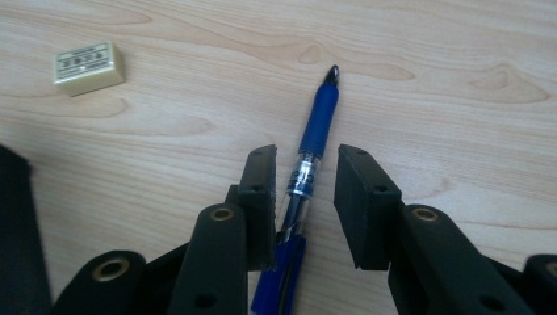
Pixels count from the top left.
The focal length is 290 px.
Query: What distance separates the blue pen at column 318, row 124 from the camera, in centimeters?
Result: 13.6 centimeters
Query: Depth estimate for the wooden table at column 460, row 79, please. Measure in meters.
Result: 0.153 meters
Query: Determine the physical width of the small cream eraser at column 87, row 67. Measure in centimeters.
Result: 2.4 centimeters
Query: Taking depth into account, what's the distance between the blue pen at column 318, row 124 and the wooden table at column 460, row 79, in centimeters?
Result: 8.5 centimeters
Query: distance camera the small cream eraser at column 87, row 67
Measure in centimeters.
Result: 15.2 centimeters
